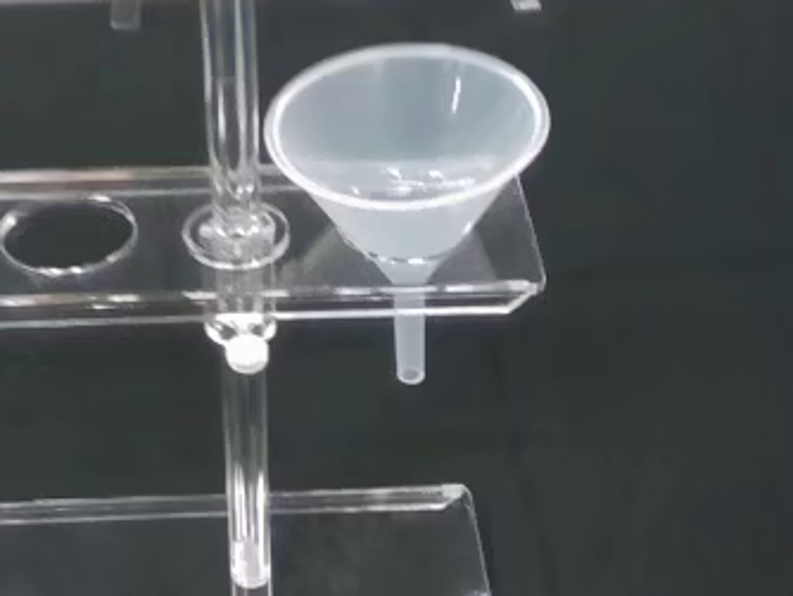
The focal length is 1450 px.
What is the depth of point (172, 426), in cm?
68.1
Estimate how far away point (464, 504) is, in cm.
64.1
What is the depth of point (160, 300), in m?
0.46
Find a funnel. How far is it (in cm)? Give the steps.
Position in the image: (409, 148)
Opposite edges: (266, 123), (470, 230)
Apparent size = √((470 - 266)² + (230 - 123)²) = 230 px
Actual size ≈ 7.3 cm
Depth = focal length × actual size / apparent size = 1450 × 7.3 / 230 = 46.0 cm
